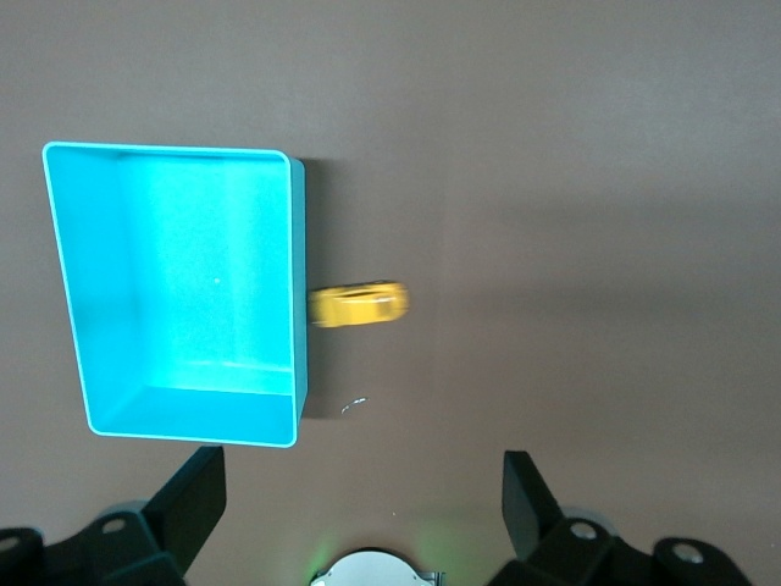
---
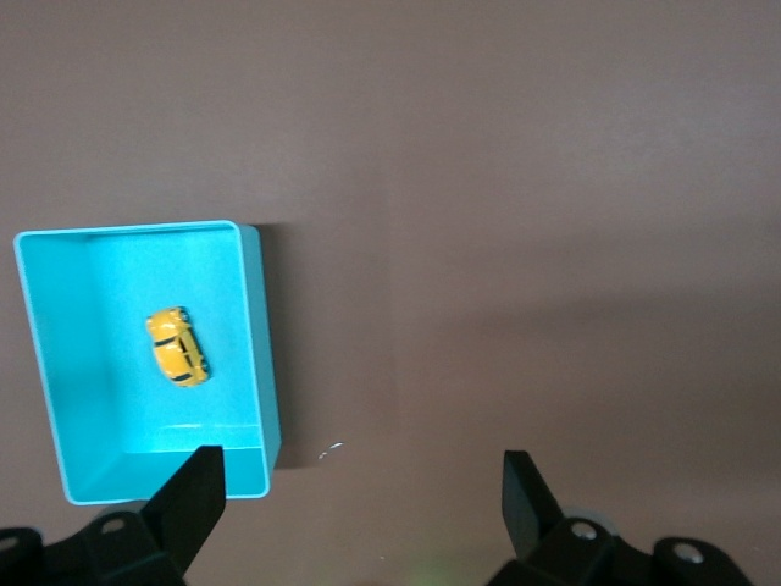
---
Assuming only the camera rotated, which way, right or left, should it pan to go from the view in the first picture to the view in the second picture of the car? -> Right
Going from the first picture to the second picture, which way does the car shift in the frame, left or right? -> Left
